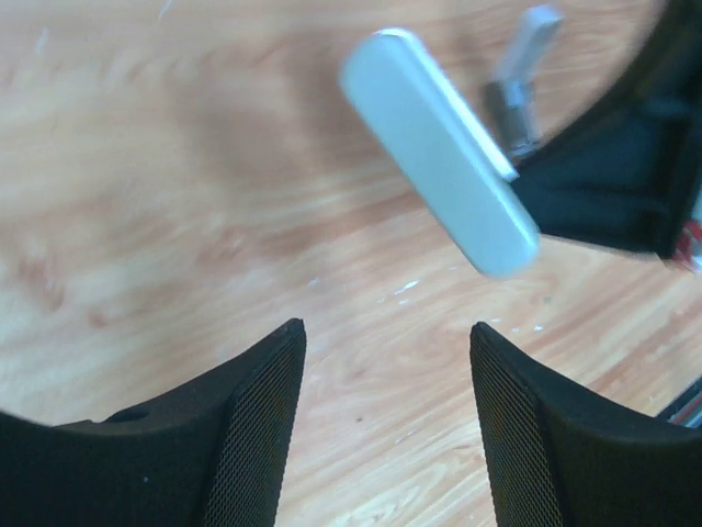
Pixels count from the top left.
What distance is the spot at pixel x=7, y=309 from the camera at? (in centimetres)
about 23.1 centimetres
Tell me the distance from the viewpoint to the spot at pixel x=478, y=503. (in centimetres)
about 33.4 centimetres
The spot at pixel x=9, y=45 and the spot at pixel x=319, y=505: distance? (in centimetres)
about 29.3 centimetres
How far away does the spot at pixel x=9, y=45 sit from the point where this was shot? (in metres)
about 0.239 metres
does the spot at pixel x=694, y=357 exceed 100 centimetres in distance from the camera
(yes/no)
no
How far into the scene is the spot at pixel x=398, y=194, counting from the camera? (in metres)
about 0.327 metres
